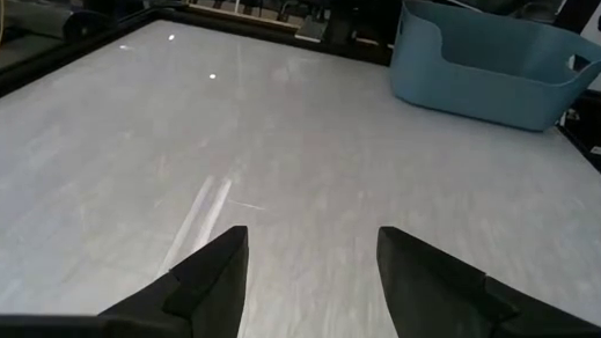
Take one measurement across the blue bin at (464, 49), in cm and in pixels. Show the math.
Actual size: about 25.8 cm
Edge pixels: (395, 46), (585, 87)
Size in pixels = sqrt((585 - 395)^2 + (87 - 46)^2) = 194 px
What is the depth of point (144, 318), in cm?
5.9
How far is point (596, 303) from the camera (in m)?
0.293
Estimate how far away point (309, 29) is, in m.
0.737
